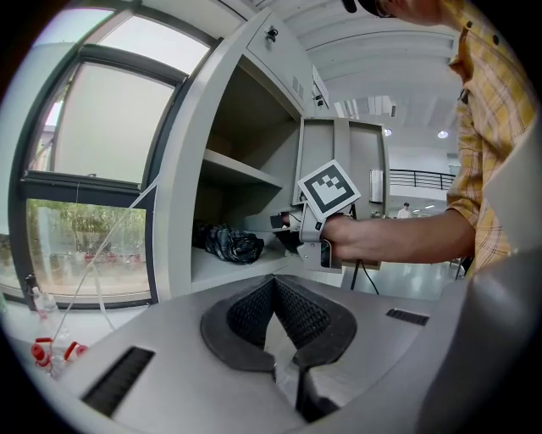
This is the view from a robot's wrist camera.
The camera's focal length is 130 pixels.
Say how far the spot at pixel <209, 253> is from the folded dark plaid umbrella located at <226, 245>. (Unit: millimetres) 61
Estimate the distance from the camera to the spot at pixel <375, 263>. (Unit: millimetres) 269
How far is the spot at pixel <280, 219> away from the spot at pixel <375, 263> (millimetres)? 291
